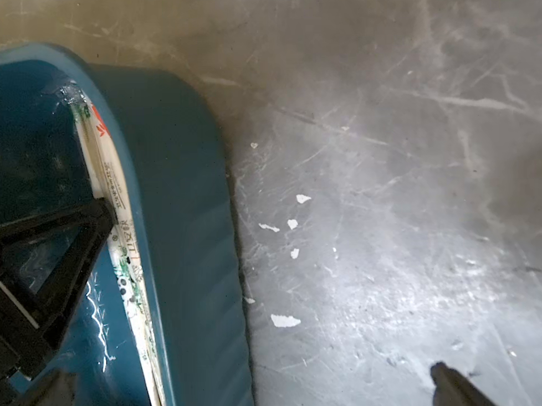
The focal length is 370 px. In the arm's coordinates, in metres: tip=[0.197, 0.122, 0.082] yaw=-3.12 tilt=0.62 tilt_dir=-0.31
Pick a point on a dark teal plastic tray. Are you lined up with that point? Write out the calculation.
Dark teal plastic tray: at (9, 151)
Where the gripper would land if lowered vertically: (345, 258)
Error right in the image ≈ -0.192 m
Error up in the image ≈ 0.026 m
Image right, in the arm's axes = (cos(yaw), sin(yaw)) = (cos(-3.12), sin(-3.12)) = (-1.000, -0.022)
Image up, in the arm's axes = (-sin(yaw), cos(yaw)) = (0.022, -1.000)
Move = error right × image right + error up × image up = -0.192 × (-1.000, -0.022) + 0.026 × (0.022, -1.000) = (0.193, -0.022) m
New position = tip + move = (0.197, 0.122) + (0.193, -0.022) = (0.390, 0.100) m
Length of the move = √(0.193² + (-0.022)²) = 0.194 m
Lined up (within 0.02 m)? 0.194 ≥ 0.02, so no
